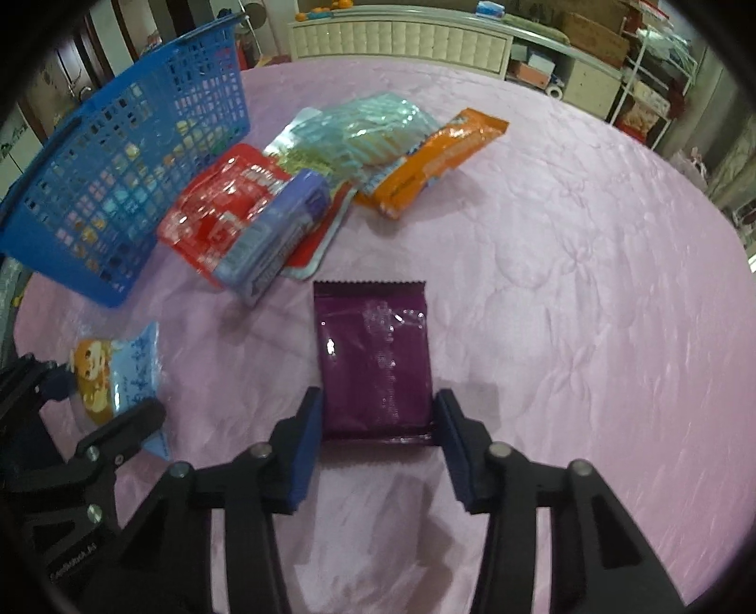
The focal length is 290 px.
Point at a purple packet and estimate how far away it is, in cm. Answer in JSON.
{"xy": [371, 327], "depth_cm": 12.0}
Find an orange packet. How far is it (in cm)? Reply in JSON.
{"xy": [392, 190], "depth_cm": 14.3}
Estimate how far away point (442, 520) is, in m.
0.095
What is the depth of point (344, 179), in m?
0.159
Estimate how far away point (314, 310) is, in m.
0.122
